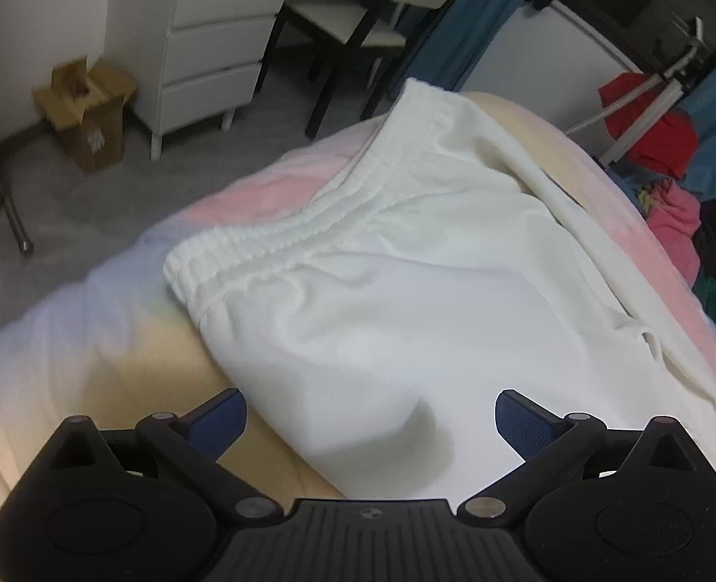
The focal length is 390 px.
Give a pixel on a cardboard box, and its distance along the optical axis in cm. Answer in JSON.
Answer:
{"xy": [87, 111], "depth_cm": 80.2}

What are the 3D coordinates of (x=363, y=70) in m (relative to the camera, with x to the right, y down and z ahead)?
(0.018, -1.097, 1.737)

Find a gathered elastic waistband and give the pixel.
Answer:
(284, 243)

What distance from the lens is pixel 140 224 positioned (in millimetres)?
935

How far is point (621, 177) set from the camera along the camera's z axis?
1.246 m

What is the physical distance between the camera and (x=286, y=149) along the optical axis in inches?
51.26

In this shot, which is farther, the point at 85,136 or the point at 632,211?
the point at 85,136

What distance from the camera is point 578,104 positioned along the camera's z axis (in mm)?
1390

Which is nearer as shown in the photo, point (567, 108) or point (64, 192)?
point (64, 192)

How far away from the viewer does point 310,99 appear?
59.98 inches

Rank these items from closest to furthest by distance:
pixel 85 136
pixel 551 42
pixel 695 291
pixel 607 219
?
pixel 607 219 → pixel 85 136 → pixel 695 291 → pixel 551 42

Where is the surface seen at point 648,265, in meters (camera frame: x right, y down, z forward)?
(0.512, -0.047, 0.556)

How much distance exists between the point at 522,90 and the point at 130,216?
1.652 metres

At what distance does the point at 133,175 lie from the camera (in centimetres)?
99.6

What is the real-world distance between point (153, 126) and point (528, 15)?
1.560 meters

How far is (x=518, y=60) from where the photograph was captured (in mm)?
1445

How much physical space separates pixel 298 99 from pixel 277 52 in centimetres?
42.3

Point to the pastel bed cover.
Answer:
(79,353)

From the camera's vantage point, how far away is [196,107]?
1.042m

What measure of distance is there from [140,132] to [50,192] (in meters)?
0.372

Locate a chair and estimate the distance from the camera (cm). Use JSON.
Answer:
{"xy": [347, 27], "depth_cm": 113.9}
